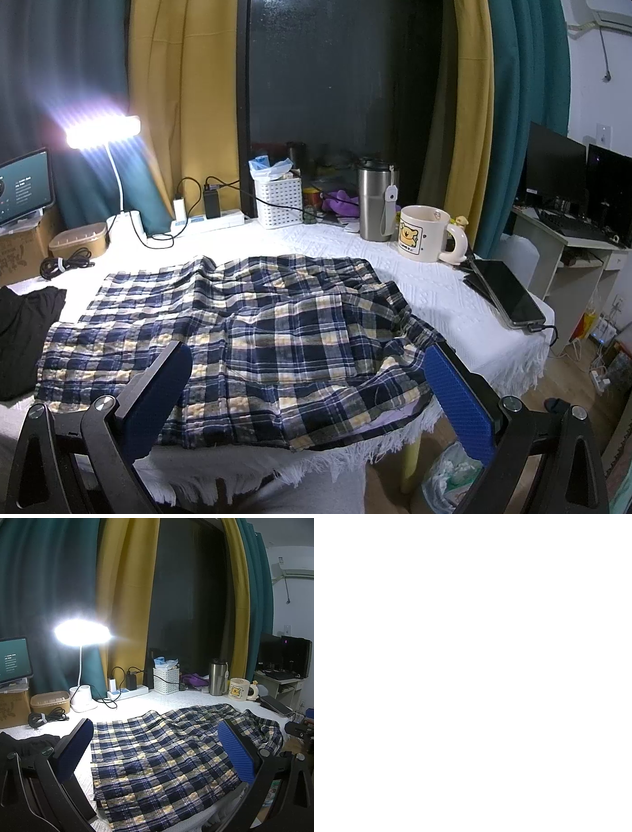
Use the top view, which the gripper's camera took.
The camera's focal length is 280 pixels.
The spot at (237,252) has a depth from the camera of 55 cm.
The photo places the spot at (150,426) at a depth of 6 cm.
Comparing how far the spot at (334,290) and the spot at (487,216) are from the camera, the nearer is the spot at (334,290).
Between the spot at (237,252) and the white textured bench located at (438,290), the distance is 38 cm.
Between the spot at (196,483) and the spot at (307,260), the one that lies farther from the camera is the spot at (307,260).
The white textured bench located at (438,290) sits 41 cm from the camera.
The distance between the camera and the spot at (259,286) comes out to 39 cm.
